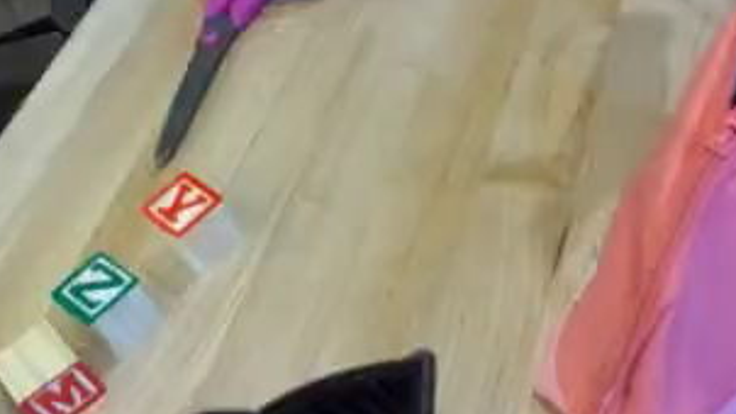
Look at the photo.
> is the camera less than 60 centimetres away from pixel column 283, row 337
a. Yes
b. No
a.
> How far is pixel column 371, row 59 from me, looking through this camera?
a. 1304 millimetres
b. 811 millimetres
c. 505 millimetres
c.
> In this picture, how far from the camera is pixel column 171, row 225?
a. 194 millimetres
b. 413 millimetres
b.
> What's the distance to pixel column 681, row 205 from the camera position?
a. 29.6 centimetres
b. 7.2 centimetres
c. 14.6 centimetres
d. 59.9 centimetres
a.
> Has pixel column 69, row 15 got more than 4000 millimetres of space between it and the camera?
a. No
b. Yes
a.
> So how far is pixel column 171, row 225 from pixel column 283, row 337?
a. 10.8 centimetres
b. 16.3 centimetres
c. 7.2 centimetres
c.
